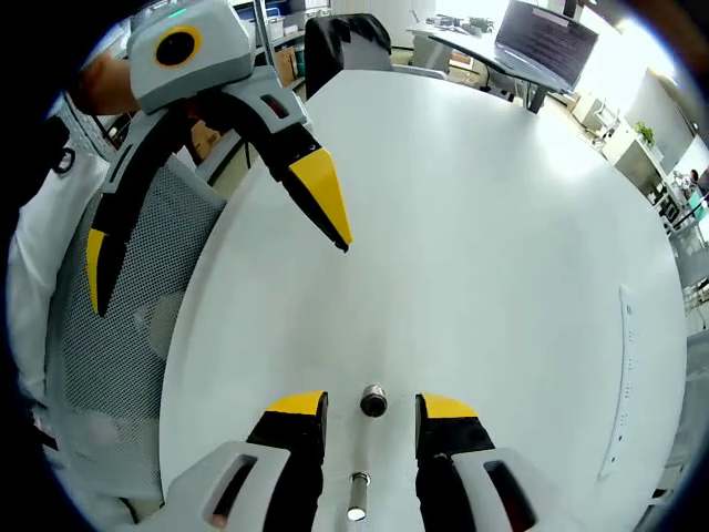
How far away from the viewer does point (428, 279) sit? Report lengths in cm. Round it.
21 centimeters.
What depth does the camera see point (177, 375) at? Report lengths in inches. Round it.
7 inches.
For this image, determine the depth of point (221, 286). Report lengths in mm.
208 millimeters.
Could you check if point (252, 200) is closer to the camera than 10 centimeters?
No.
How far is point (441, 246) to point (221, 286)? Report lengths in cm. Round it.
22 centimeters.
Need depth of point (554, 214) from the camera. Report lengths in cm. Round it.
24 centimeters.
